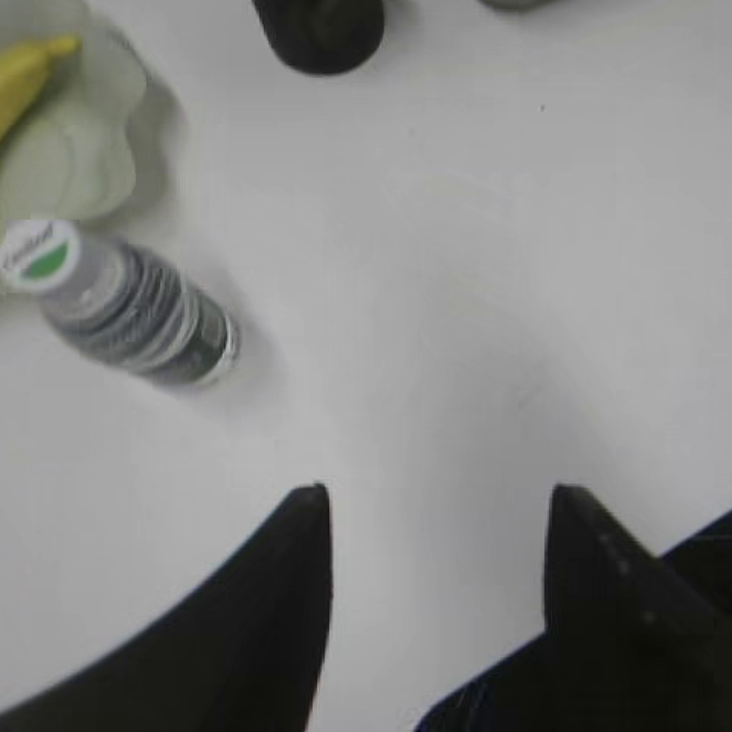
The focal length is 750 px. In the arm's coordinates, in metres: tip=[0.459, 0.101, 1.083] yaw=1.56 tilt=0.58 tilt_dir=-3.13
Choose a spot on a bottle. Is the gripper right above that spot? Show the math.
Bottle: pixel (131, 313)
Where the gripper would land: (434, 519)
Error right in the picture ~ -0.125 m
Error up in the picture ~ 0.083 m
Picture right, in the arm's axes = (cos(yaw), sin(yaw)) = (cos(1.56), sin(1.56)) = (0.011, 1.000)
Picture up, in the arm's axes = (-sin(yaw), cos(yaw)) = (-1.000, 0.011)
Move = error right * picture right + error up * picture up = -0.125 * (0.011, 1.000) + 0.083 * (-1.000, 0.011) = (-0.084, -0.124) m
New position = tip + move = (0.459, 0.101) + (-0.084, -0.124) = (0.375, -0.023) m
Length of the move = sqrt((-0.084)**2 + (-0.124)**2) = 0.150 m
Lined up (within 0.02 m)? 0.150 >= 0.02, so no
